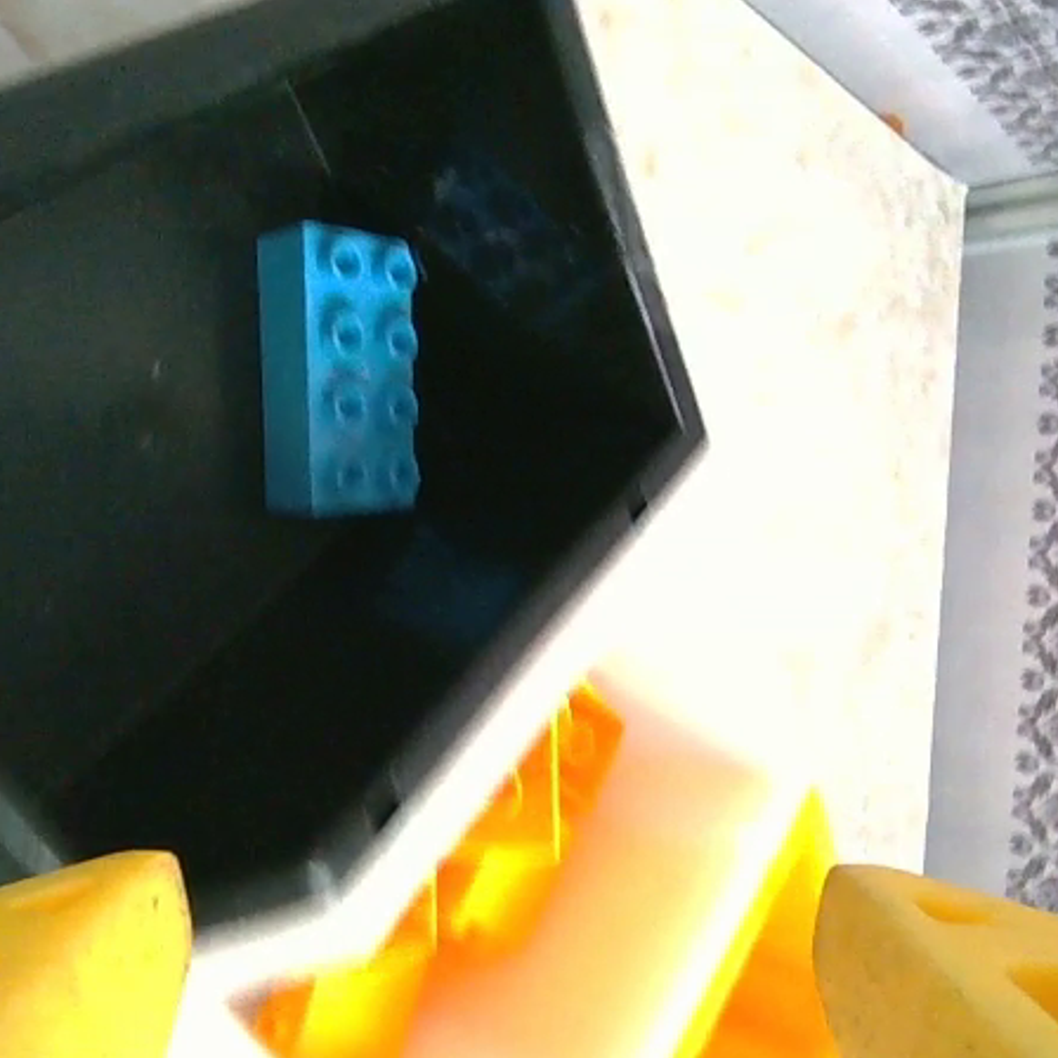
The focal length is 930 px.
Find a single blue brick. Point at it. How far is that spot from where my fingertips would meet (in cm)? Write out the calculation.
Where the fingertips would meet: at (504, 904), depth ≈ 9.4 cm
Single blue brick: at (338, 369), depth ≈ 21.6 cm
Ahead = object depth − fingertip depth = 21.6 − 9.4 = 12.2 cm
Right of the fingertips ≈ -3.7 cm
Down from the fingertips ≈ -8.0 cm
Distance = √(ahead² + right² + down²) = √(12.2² + (-3.7)² + (-8.0)²) = 15.1 cm
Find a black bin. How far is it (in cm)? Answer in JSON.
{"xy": [41, 534], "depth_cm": 18.6}
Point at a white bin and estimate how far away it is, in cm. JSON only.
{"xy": [702, 818], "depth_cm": 28.2}
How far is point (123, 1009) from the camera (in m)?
0.080
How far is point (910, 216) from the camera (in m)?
0.532
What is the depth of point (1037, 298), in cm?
63.7
